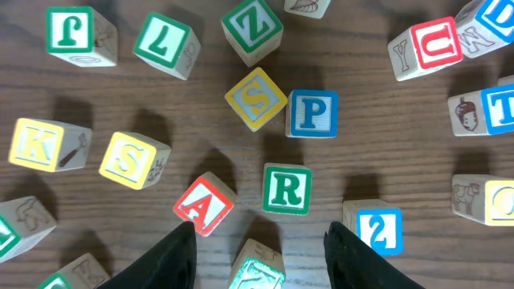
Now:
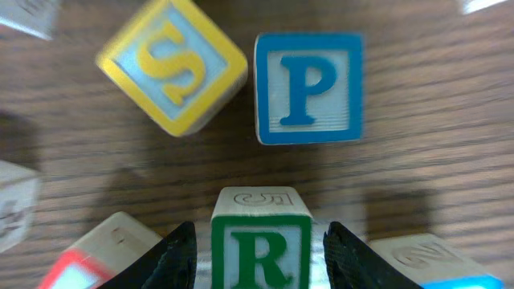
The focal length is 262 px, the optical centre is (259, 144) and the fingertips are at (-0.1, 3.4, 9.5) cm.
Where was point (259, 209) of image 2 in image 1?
[287, 165]
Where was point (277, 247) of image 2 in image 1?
[295, 183]
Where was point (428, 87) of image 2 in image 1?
[377, 118]
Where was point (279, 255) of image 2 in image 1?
[296, 188]
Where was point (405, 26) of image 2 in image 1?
[366, 86]
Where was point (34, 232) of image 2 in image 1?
[163, 179]
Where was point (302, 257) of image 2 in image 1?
[306, 189]
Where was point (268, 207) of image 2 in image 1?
[292, 165]
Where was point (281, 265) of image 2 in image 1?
[296, 192]
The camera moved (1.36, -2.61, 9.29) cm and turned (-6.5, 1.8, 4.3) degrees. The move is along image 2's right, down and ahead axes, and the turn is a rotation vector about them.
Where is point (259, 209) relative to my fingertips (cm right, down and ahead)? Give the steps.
Same point in image 1: (287, 165)
Lens distortion: small
Corrected for the turn = (287, 165) rotated by (6.5, -1.8, -4.3) degrees = (279, 133)
Shift in y = 133 - 209 = -76 px
Pixels from centre = 133 - 144 = -11 px
Depth = (focal length * move down - pixels from centre * move ahead) / shift = (262 * (-2.61) - (-11) * 9.29) / (-76) = (-683.82 - (-102.19)) / (-76) = -581.63 / (-76) = 7.7 cm
Right of the camera = (x - centre x) * depth / focal length = (259 - 259) * 7.7 / 262 = 0.0 cm
Down from the camera = (y - centre y) * depth / focal length = (209 - 144) * 7.7 / 262 = 1.9 cm
Offset = (right, down, depth) - fingertips = (0.0, 1.9, 7.7) - (-0.1, 3.4, 9.5) = (0.1, -1.5, -1.8) cm
Would the fingertips close on that exact spot? no
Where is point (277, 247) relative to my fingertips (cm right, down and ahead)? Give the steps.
Same point in image 1: (295, 183)
Lens distortion: small
Corrected for the turn = (295, 183) rotated by (6.5, -1.8, -4.3) degrees = (288, 150)
Shift in y = 150 - 247 = -97 px
Pixels from centre = 150 - 144 = 6 px
Depth = (focal length * move down - pixels from centre * move ahead) / shift = (262 * (-2.61) - 6 * 9.29) / (-97) = (-683.82 - 55.74) / (-97) = -739.56 / (-97) = 7.6 cm
Right of the camera = (x - centre x) * depth / focal length = (277 - 259) * 7.6 / 262 = 0.5 cm
Down from the camera = (y - centre y) * depth / focal length = (247 - 144) * 7.6 / 262 = 3.0 cm
Offset = (right, down, depth) - fingertips = (0.5, 3.0, 7.6) - (-0.1, 3.4, 9.5) = (0.6, -0.4, -1.9) cm
Would the fingertips close on that exact spot? maybe
